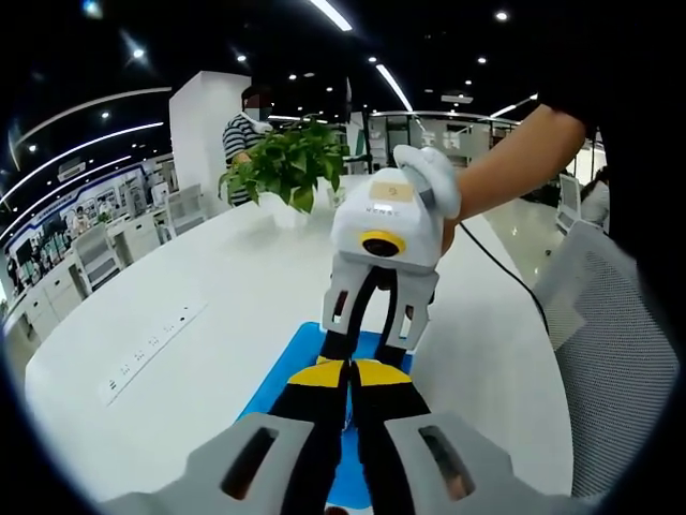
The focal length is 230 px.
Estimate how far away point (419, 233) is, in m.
0.122
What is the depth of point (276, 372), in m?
0.186
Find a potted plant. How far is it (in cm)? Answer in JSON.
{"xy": [284, 168], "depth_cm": 54.9}
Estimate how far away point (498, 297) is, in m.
0.315
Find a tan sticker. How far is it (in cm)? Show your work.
Pixel: (399, 192)
Opposite edges: (371, 189), (413, 193)
Size in the image = √((413 − 371)² + (193 − 189)²) = 42 px
Physical size ≈ 2.5 cm
Depth = focal length × physical size ÷ size in the image = 230 × 2.5 ÷ 42 = 13.7 cm
